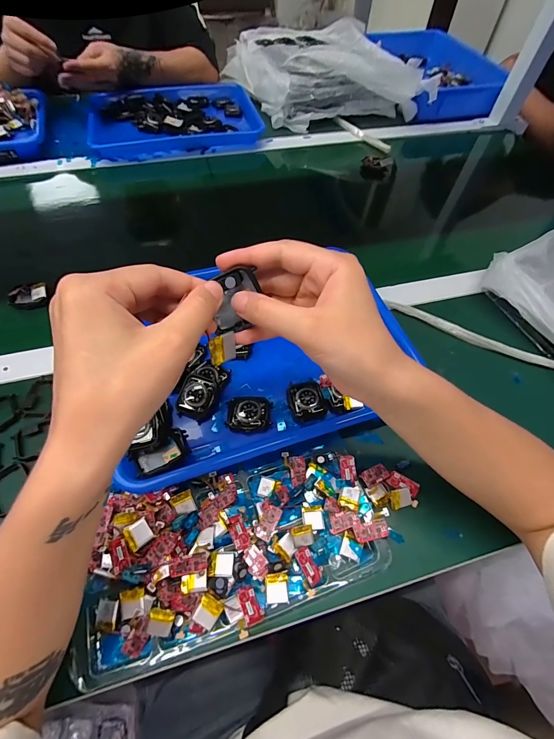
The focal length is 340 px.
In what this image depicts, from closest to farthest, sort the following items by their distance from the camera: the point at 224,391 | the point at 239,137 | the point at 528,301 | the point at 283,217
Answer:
the point at 224,391 < the point at 528,301 < the point at 239,137 < the point at 283,217

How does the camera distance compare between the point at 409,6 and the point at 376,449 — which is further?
the point at 409,6

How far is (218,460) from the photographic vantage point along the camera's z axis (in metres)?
0.329

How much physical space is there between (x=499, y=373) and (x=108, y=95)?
869 mm

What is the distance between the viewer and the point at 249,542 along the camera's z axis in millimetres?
295

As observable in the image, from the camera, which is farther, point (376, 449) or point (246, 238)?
point (246, 238)

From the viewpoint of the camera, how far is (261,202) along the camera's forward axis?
2176 mm

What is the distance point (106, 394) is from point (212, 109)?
80.3 cm

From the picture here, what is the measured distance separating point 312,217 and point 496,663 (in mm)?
2275

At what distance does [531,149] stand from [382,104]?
1.290 feet

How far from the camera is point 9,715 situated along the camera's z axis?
0.192m

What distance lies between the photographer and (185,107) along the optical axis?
71.2 cm

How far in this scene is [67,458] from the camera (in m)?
0.159

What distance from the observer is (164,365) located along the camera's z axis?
0.165 metres

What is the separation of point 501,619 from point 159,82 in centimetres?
120.5

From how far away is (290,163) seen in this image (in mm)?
767

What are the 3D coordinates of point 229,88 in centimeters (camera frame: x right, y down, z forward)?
(-10.5, -61.5, 74.4)

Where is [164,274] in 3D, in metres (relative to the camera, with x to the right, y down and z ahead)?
(-0.062, -0.052, 0.188)

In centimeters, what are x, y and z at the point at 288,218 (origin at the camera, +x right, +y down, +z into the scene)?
(7.7, -100.5, 225.7)

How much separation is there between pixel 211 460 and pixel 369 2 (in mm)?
2078

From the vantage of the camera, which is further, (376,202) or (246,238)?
(246,238)

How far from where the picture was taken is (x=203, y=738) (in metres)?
0.372

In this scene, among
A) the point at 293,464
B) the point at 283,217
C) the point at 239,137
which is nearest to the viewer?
the point at 293,464
